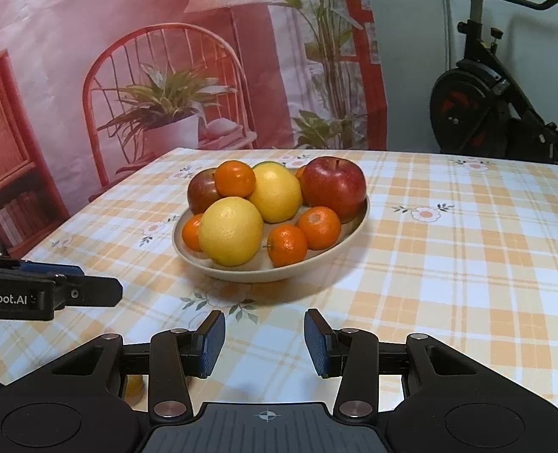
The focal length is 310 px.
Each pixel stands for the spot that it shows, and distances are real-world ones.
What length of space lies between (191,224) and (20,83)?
0.607 meters

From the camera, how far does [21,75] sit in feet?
1.512

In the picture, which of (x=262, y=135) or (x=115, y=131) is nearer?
(x=115, y=131)

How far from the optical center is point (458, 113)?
1143mm

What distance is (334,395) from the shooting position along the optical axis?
0.163 m

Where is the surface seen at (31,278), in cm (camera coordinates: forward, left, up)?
(11.1, 11.4, -2.2)

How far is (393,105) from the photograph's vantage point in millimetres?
1350

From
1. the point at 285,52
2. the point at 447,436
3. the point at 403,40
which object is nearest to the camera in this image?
the point at 447,436

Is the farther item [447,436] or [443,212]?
[443,212]

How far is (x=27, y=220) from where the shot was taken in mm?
586

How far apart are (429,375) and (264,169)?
10.46 inches

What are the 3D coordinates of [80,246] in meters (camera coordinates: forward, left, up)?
(0.377, 0.276, -0.025)

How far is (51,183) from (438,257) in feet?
2.514

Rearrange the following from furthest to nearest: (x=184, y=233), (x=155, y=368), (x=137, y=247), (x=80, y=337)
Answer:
(x=137, y=247)
(x=184, y=233)
(x=80, y=337)
(x=155, y=368)

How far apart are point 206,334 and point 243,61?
77.7 cm

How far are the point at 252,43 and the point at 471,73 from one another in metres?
0.884

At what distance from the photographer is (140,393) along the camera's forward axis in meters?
0.178

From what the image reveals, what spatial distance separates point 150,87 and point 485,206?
69.6 centimetres

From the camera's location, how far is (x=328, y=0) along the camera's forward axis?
0.750 meters

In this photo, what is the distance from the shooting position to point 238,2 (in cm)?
64.6

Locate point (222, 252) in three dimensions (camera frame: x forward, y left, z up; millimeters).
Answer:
(254, 46, -21)

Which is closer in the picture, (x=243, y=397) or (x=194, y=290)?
(x=243, y=397)

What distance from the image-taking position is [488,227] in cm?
26.1
